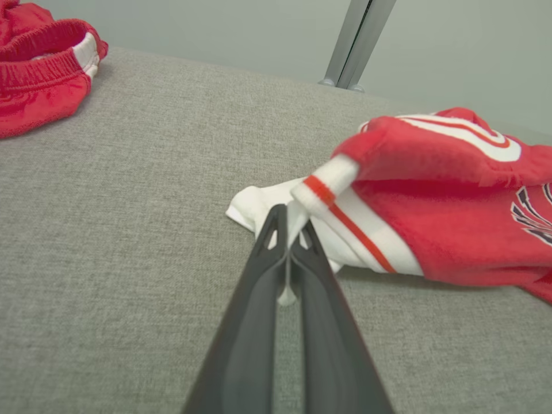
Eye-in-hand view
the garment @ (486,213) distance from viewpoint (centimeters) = 14
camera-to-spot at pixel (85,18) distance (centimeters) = 46
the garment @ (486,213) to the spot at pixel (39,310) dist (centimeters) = 20
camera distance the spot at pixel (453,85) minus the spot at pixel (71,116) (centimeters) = 41
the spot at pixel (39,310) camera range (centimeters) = 11
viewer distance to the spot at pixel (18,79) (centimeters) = 16
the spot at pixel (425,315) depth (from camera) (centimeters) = 14
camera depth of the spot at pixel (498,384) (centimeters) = 12
